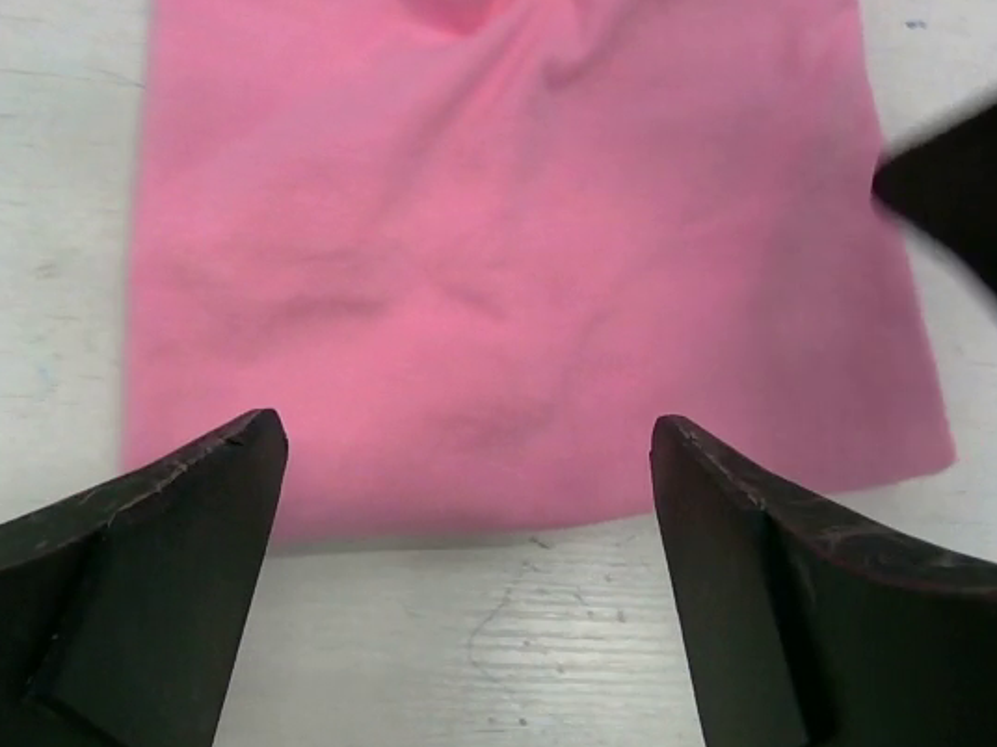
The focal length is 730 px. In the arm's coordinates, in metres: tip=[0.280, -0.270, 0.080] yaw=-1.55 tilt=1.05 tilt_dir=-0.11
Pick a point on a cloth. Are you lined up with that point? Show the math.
Cloth: pixel (506, 173)
Where the gripper would land if lowered straight down: (425, 439)
Gap right in the image ~ 0.024 m
Gap up in the image ~ 0.083 m
Image right, in the arm's axes = (cos(yaw), sin(yaw)) = (cos(-1.55), sin(-1.55)) = (0.021, -1.000)
Image up, in the arm's axes = (-sin(yaw), cos(yaw)) = (1.000, 0.021)
Move = gap right * image right + gap up * image up = 0.024 * (0.021, -1.000) + 0.083 * (1.000, 0.021) = (0.084, -0.022) m
Target = tip + move = (0.280, -0.270) + (0.084, -0.022) = (0.364, -0.292) m
Length of the move = sqrt(0.084**2 + (-0.022)**2) = 0.087 m
Lined up (within 0.02 m)? 0.087 >= 0.02, so no
